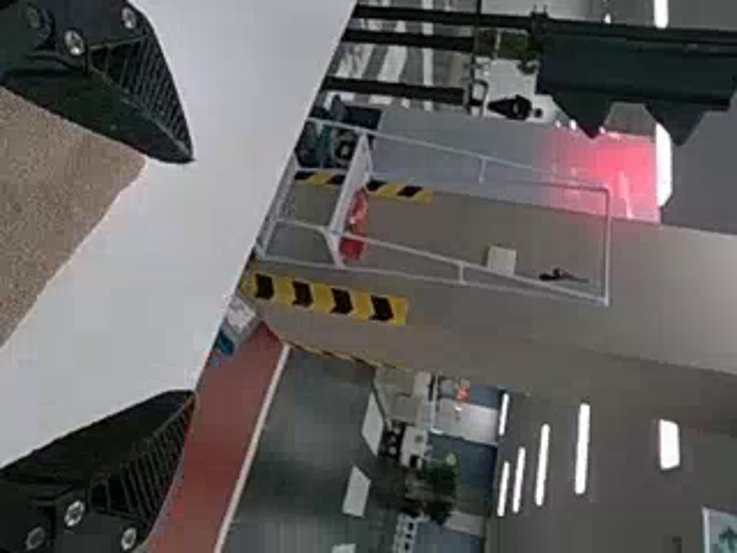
Straight-line distance, the towel located at (38, 208) to the spot at (464, 508)?
(A) 30.07 m
(B) 20.20 m
(C) 13.57 m
(D) 9.11 m
C
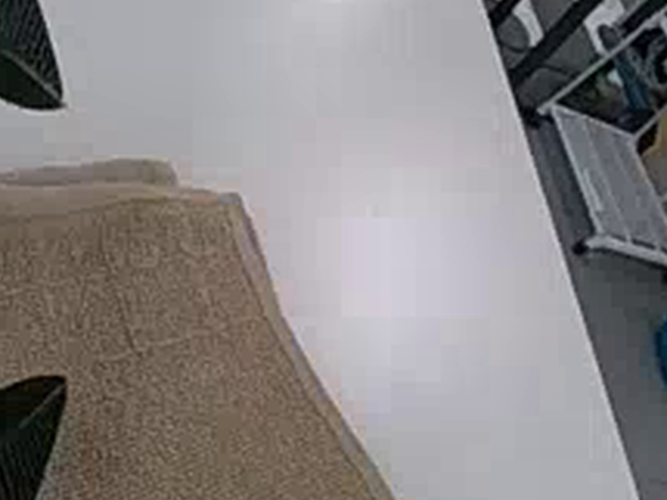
Straight-line distance, the towel located at (159, 368) to the spot at (215, 206)?
(A) 0.09 m
(B) 0.28 m
(C) 0.19 m
(D) 0.13 m
A
